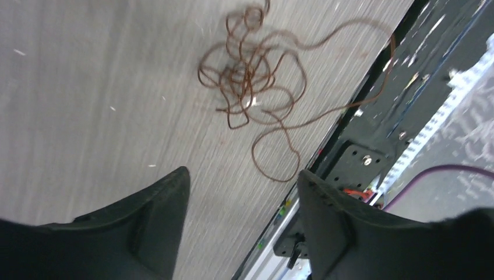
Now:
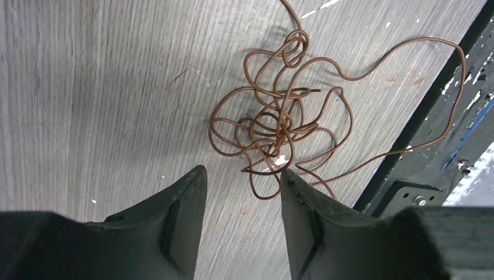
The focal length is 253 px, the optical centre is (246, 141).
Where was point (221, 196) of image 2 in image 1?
[205, 123]
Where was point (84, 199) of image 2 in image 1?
[106, 107]
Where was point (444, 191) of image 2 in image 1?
[390, 158]
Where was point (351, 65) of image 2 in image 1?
[307, 35]
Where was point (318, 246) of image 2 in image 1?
on the gripper
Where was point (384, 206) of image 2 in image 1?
[337, 160]
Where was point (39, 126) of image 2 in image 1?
[86, 42]
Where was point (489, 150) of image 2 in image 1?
[427, 127]
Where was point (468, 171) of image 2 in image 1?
[408, 143]
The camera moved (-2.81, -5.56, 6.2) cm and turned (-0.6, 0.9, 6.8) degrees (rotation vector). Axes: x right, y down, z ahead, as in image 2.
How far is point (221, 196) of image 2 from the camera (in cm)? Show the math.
Same point in image 1: (205, 123)
Lens distortion: small
With the camera's turn undone = (205, 123) rotated by (0.6, -0.9, -6.8) degrees = (199, 126)
Parallax in y = 126 − 196 = -70 px
Pixels from centre = 126 − 141 = -15 px
Depth = (focal length × move down − pixels from centre × move ahead) / parallax = (253 × (-5.56) − (-15) × 6.2) / (-70) = (-1406.68 − (-93)) / (-70) = -1313.68 / (-70) = 18.8 cm
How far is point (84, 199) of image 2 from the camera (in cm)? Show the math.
Same point in image 1: (106, 107)
Lens distortion: small
With the camera's turn undone = (106, 107) rotated by (0.6, -0.9, -6.8) degrees = (97, 121)
Parallax in y = 121 − 199 = -78 px
Pixels from centre = 121 − 141 = -20 px
Depth = (focal length × move down − pixels from centre × move ahead) / parallax = (253 × (-5.56) − (-20) × 6.2) / (-78) = (-1406.68 − (-124)) / (-78) = -1282.68 / (-78) = 16.4 cm
